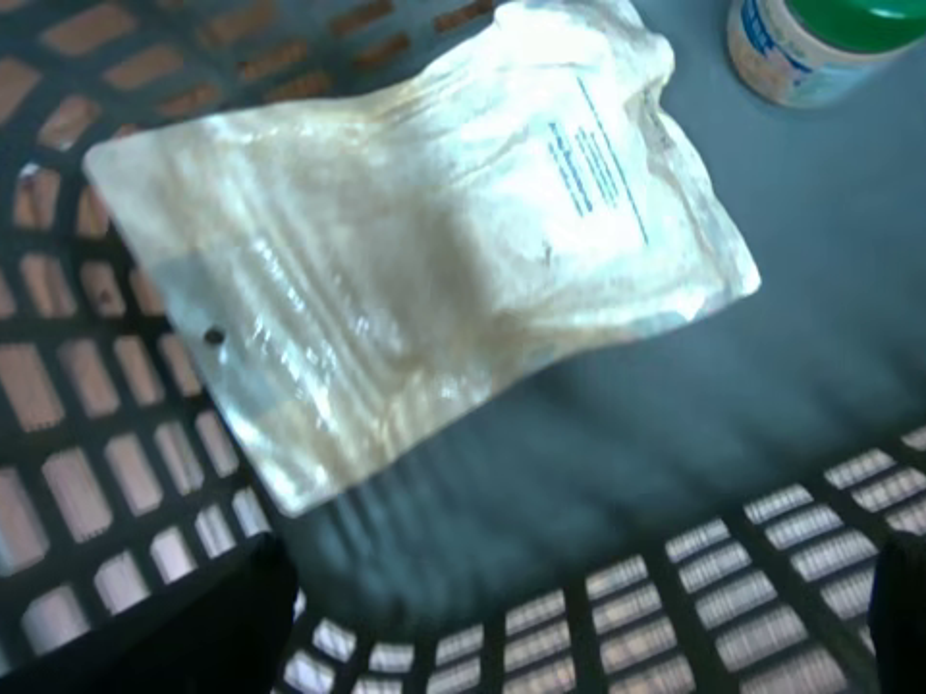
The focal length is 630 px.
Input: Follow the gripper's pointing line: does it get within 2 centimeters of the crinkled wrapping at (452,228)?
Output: no
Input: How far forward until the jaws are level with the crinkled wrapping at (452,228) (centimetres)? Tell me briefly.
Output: 17.4 centimeters.
